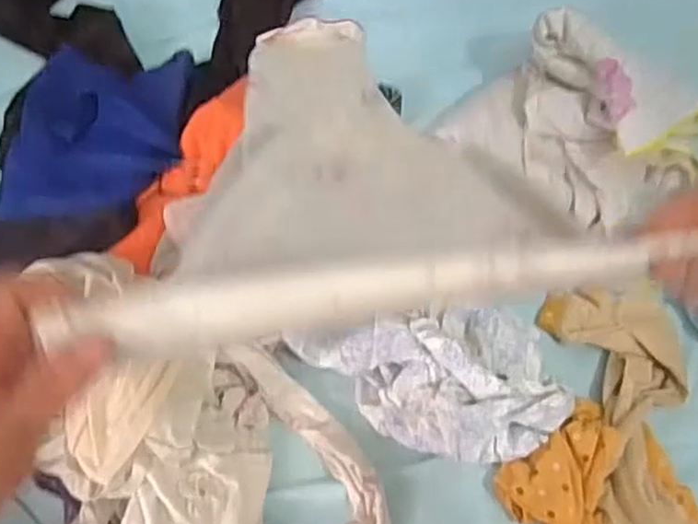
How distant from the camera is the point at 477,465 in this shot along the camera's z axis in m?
0.815

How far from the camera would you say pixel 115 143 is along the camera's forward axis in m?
0.928

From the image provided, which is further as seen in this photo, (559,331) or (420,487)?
(559,331)

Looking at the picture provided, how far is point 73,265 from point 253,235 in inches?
20.44

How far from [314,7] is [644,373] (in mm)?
765

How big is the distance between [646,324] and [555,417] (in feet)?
0.645

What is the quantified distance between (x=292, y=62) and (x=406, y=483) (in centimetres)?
48.7

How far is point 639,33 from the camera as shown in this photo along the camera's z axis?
1.225 m

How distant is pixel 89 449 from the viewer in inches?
28.71

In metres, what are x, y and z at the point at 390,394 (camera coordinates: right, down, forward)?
(0.049, 0.155, 0.823)

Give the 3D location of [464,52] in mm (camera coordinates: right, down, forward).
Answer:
(188, -342, 1119)

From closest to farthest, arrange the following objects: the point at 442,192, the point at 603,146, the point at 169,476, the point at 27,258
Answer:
the point at 442,192
the point at 169,476
the point at 27,258
the point at 603,146

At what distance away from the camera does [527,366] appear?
80.4 centimetres

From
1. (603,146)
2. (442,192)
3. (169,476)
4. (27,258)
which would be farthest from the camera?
(603,146)

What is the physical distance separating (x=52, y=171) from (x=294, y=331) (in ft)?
1.263

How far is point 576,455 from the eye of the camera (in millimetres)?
784

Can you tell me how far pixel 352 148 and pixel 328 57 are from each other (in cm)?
25.8

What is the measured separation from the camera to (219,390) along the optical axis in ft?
2.683

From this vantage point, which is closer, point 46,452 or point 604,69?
point 46,452

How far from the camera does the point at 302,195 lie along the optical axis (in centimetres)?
44.5

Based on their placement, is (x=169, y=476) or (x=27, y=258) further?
(x=27, y=258)

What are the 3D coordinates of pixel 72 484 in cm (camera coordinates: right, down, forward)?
(-29.3, 23.5, 74.2)

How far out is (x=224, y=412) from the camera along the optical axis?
30.85 inches
